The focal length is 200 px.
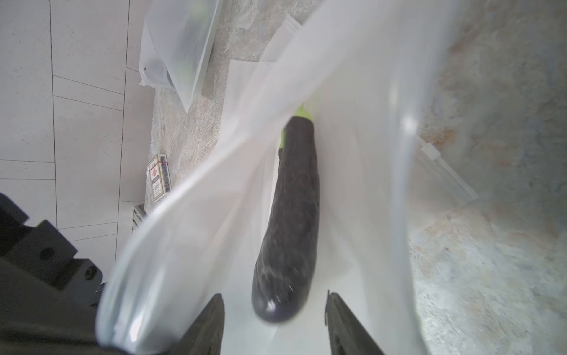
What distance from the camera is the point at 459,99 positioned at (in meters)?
0.143

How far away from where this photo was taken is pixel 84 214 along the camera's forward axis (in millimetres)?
539

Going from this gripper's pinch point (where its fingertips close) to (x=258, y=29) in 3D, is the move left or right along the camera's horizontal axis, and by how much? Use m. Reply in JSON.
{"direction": "left", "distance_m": 0.022}

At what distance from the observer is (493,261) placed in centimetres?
13.5

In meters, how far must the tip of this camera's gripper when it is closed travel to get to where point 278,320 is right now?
0.014

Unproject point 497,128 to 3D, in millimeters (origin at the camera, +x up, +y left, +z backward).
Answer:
(37, -147, -132)

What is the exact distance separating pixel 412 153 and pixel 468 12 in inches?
3.65

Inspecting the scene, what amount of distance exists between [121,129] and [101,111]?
0.175ft

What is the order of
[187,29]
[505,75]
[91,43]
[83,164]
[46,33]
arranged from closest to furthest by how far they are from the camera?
1. [505,75]
2. [187,29]
3. [46,33]
4. [91,43]
5. [83,164]

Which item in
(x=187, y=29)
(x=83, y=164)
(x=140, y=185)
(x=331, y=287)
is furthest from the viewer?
(x=140, y=185)

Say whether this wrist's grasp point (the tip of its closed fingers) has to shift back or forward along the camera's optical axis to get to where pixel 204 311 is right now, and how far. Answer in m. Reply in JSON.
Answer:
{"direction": "back", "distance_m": 0.018}

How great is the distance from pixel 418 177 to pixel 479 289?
0.082m

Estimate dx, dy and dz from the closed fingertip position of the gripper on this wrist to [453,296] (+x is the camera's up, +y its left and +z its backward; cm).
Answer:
(-2.5, -13.3, -5.3)

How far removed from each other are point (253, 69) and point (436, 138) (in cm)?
22.7

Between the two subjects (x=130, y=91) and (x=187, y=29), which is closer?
(x=187, y=29)

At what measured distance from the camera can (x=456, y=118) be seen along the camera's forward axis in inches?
5.67

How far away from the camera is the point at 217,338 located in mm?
77

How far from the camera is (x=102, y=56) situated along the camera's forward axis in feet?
1.516

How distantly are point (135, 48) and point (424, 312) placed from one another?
0.712 meters

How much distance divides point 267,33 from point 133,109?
18.39 inches

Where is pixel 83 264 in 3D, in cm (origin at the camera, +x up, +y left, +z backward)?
(-4.5, 12.1, -12.6)

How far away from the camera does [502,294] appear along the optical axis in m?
0.132

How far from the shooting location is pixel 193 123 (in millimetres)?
382

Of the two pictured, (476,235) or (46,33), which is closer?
(476,235)

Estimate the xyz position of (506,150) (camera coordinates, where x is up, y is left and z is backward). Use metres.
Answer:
(0.023, -0.151, -0.129)

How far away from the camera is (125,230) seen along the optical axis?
0.625m

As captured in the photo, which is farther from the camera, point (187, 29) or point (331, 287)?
point (187, 29)
